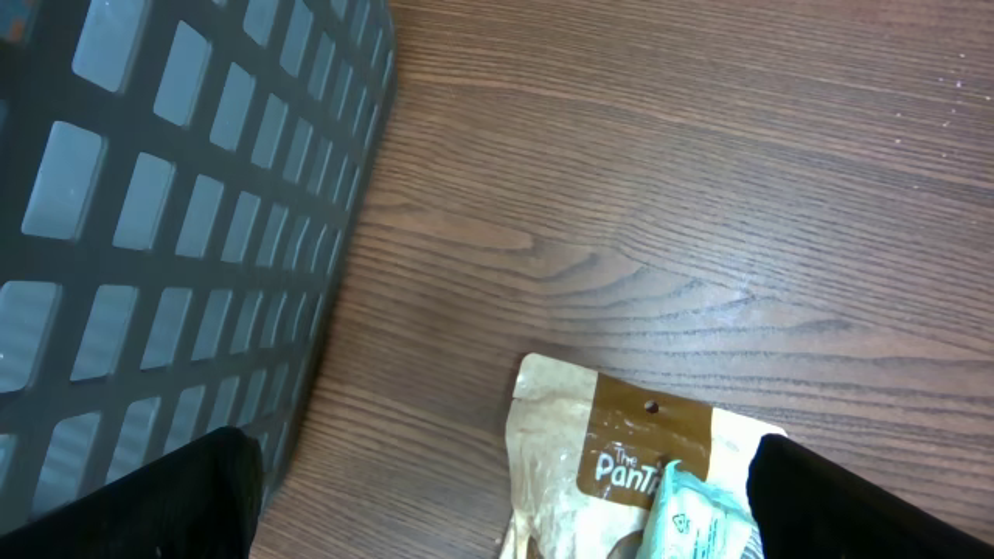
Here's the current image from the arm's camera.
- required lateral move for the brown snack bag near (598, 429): right
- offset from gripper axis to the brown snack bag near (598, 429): 54 mm to the right / 118 mm down
